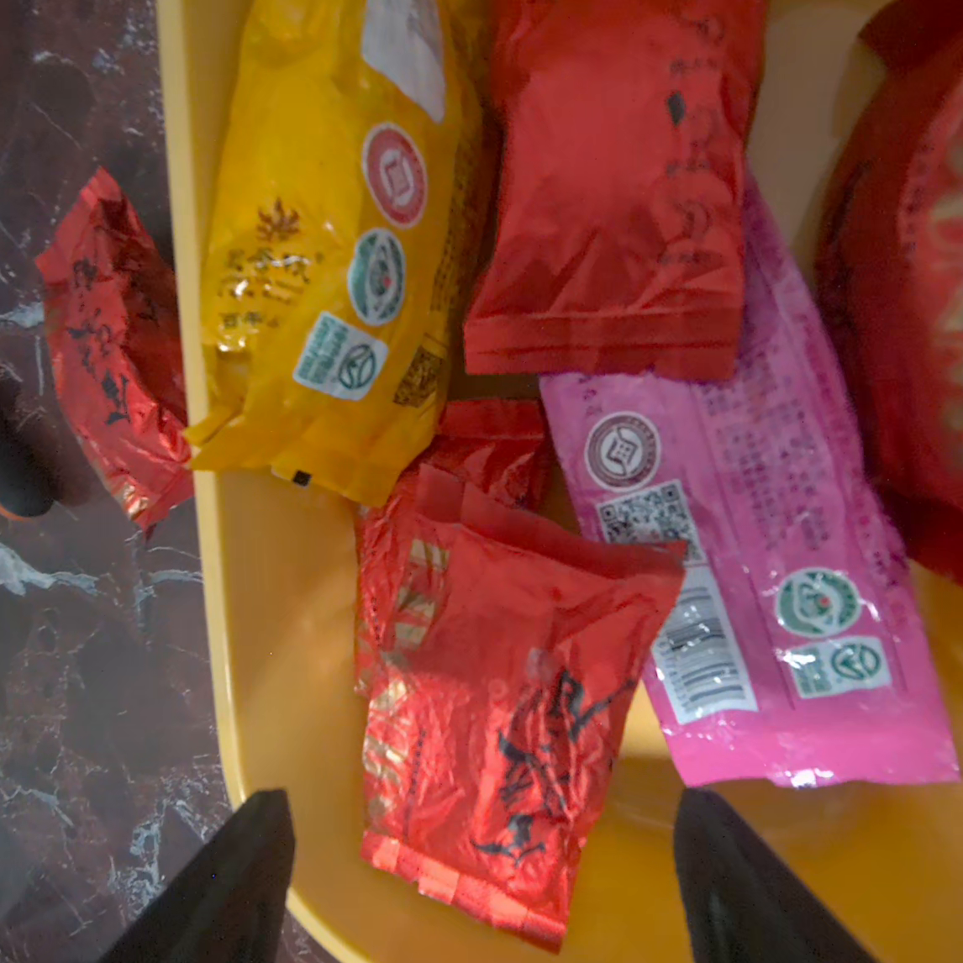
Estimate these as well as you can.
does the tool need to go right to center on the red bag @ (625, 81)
Yes.
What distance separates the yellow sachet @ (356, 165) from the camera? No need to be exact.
About 92 millimeters.
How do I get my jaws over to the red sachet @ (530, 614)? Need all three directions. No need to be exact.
Estimate: 9 millimeters to the right, 20 millimeters up and 25 millimeters forward.
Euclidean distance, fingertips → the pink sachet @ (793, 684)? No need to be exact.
Distance is 67 millimeters.
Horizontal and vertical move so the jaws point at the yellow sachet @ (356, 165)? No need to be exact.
21 millimeters to the left and 91 millimeters up.
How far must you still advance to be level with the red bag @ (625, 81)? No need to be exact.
Roughly 56 millimeters.
